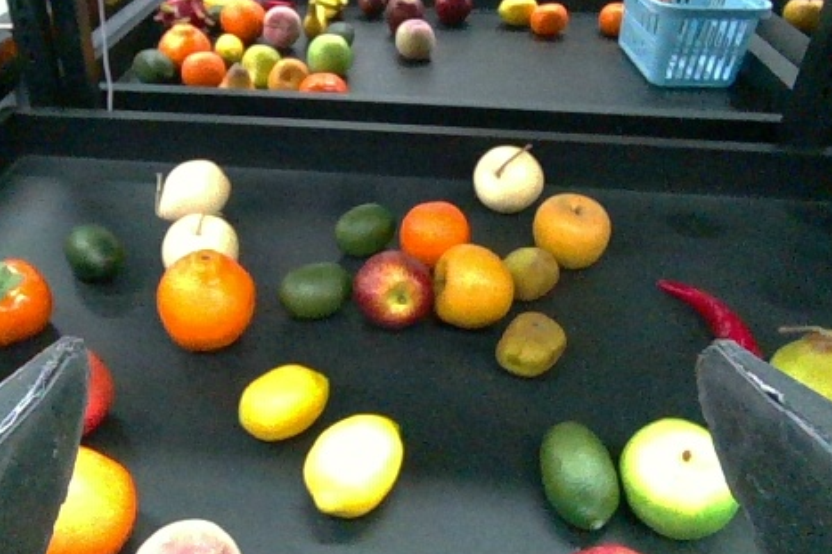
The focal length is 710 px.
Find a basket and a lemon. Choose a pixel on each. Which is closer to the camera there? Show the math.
Basket: pixel (688, 41), depth ≈ 134.0 cm
Lemon: pixel (284, 401), depth ≈ 59.9 cm
Depths: 59.9 < 134.0
Closer: lemon
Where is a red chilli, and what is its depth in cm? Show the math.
Pixel: (727, 326)
Opposite edges: (677, 282), (760, 357)
Apparent size = sqrt((760 - 677)^2 + (357 - 282)^2) = 112 px
Actual size ≈ 12.0 cm
Distance from the camera = focal length * actual size / apparent size = 710 * 12.0 / 112 = 76.1 cm
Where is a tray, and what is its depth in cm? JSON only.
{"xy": [790, 234], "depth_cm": 89.2}
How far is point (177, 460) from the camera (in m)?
0.596
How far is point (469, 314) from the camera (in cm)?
71.3
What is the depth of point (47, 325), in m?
0.742
